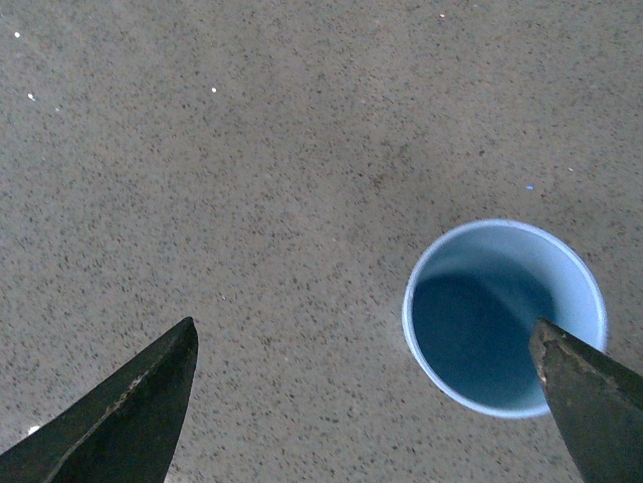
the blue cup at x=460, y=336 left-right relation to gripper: right
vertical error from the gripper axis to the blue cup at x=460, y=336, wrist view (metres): down by 0.107
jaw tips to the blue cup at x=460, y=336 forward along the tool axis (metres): 0.115
